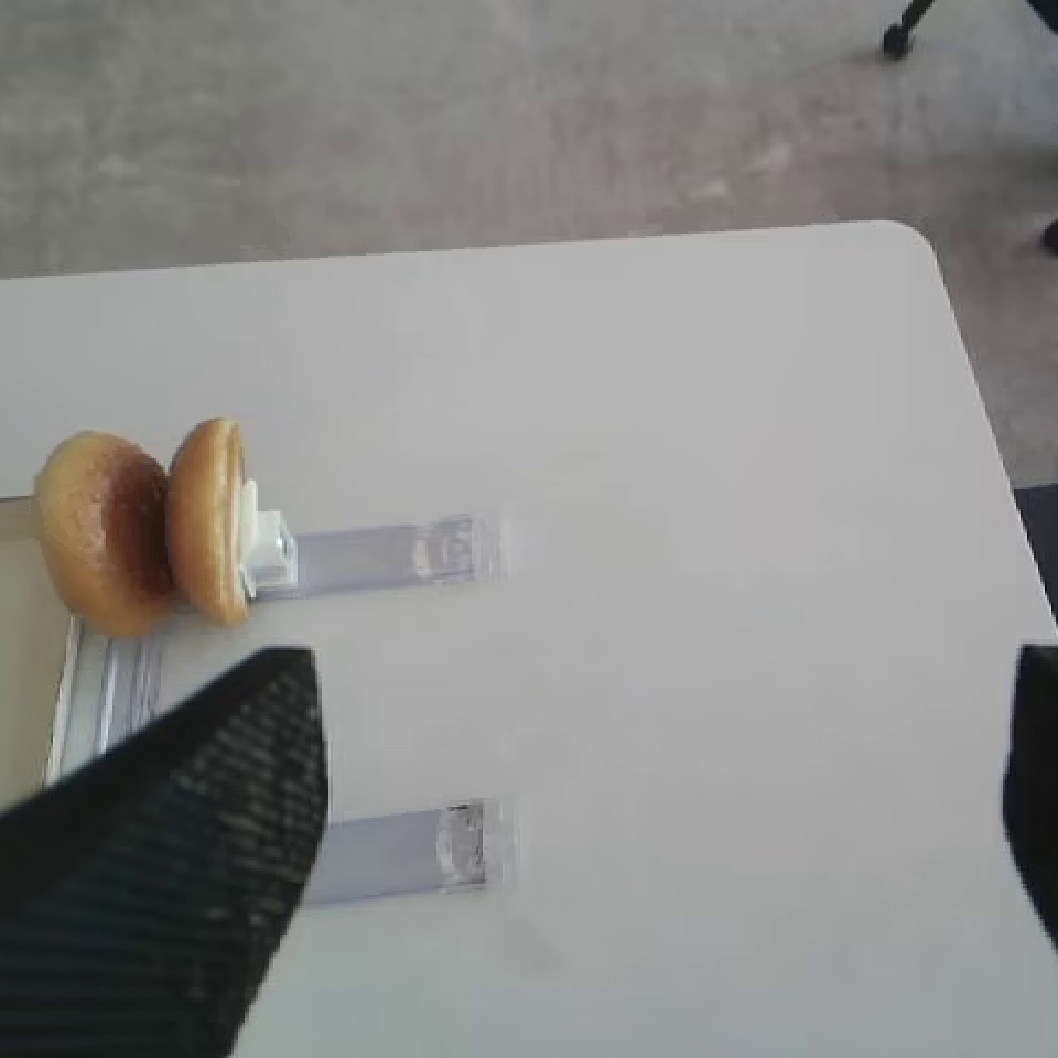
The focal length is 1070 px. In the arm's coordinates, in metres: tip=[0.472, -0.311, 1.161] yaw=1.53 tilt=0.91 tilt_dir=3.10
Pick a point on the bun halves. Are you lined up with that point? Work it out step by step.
Bun halves: pixel (146, 527)
Spot straight below the gripper: (655, 1016)
Gap right in the picture ≈ -0.226 m
Gap up in the picture ≈ 0.189 m
Picture right, in the arm's axes = (cos(yaw), sin(yaw)) = (cos(1.53), sin(1.53)) = (0.041, 0.999)
Picture up, in the arm's axes = (-sin(yaw), cos(yaw)) = (-0.999, 0.041)
Move = gap right × picture right + gap up × picture up = -0.226 × (0.041, 0.999) + 0.189 × (-0.999, 0.041) = (-0.198, -0.218) m
New position = tip + move = (0.472, -0.311) + (-0.198, -0.218) = (0.274, -0.529) m
Length of the move = √((-0.198)² + (-0.218)²) = 0.294 m
Lined up (within 0.02 m)? 0.294 ≥ 0.02, so no
